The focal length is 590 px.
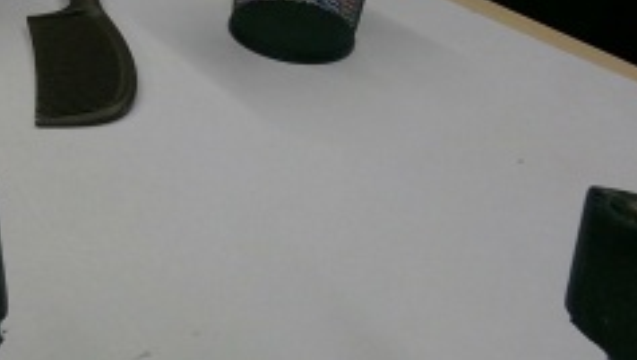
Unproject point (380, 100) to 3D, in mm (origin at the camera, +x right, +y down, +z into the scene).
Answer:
(34, -45, 337)

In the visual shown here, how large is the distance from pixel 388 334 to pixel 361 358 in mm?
15

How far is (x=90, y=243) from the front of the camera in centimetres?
20.8

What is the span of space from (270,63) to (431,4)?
18.5 cm

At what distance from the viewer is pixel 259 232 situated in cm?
23.3

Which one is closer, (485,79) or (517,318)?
(517,318)

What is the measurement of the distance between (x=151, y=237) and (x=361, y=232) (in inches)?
3.36

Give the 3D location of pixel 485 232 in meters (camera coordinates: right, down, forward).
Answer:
(0.070, 0.022, 0.263)

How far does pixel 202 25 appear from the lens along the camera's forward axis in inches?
14.48

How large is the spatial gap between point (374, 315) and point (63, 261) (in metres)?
0.113

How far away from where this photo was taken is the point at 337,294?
21.7cm

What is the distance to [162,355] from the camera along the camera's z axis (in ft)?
0.591

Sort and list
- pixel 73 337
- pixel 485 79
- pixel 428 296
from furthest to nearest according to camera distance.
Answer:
pixel 485 79 → pixel 428 296 → pixel 73 337

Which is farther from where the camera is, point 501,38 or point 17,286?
point 501,38

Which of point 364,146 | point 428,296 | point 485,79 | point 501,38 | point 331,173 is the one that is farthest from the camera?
point 501,38

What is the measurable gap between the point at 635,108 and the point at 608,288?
0.347m

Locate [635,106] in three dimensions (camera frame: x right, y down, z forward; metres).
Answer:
(0.195, -0.046, 0.392)

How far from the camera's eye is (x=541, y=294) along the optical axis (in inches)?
9.50

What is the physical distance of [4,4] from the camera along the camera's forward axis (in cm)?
34.0

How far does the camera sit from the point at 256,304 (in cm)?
20.5

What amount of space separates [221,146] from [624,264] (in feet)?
0.688

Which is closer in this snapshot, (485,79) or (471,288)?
(471,288)

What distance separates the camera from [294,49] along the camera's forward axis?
1.146 ft
